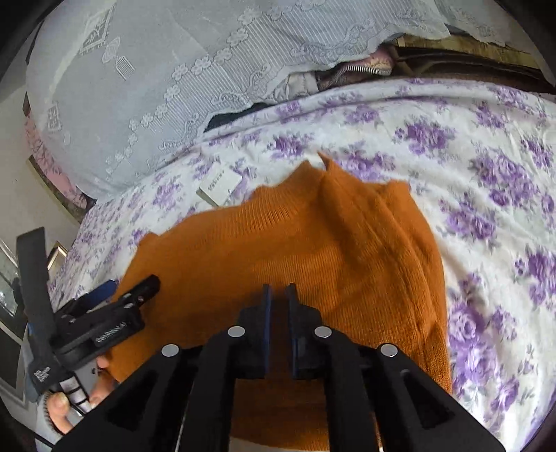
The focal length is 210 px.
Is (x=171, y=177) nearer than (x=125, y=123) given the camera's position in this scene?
Yes

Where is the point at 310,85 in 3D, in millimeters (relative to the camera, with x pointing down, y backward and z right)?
(-299, -346, 60)

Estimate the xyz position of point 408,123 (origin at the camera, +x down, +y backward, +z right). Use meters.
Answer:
(-0.114, -0.165, 0.130)

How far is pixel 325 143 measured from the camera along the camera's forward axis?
0.21 metres

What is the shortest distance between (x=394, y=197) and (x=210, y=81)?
1.556ft

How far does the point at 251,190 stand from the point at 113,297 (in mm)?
219

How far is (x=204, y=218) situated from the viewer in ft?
0.72

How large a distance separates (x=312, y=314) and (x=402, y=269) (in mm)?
49

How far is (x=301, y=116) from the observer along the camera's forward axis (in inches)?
10.10

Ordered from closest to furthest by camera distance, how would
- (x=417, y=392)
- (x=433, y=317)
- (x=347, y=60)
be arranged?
(x=417, y=392) < (x=433, y=317) < (x=347, y=60)

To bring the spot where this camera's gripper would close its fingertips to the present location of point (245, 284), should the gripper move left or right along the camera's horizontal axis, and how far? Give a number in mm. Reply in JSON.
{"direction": "left", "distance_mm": 24}

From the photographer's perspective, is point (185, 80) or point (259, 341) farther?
point (185, 80)

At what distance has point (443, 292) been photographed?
82mm

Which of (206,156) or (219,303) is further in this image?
(206,156)

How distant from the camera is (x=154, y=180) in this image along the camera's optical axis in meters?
0.40

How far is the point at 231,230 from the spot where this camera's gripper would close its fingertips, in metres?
0.08

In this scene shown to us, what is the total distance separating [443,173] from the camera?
138 millimetres

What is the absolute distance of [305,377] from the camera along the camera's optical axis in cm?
6.6

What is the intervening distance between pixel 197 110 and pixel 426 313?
0.57 metres

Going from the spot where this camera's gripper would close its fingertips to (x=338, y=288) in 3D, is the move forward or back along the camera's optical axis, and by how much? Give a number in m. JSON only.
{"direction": "back", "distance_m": 0.018}

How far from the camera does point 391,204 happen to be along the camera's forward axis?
0.12 meters

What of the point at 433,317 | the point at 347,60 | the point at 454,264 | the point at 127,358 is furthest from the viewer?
the point at 347,60

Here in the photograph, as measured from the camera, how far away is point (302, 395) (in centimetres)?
8.6

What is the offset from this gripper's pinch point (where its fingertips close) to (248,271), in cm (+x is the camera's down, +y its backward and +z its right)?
(-1.2, -2.0, -2.3)

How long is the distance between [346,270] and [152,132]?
631mm

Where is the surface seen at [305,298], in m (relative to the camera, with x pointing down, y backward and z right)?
(0.035, -0.116, 0.014)

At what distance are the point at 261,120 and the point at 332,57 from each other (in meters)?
0.19
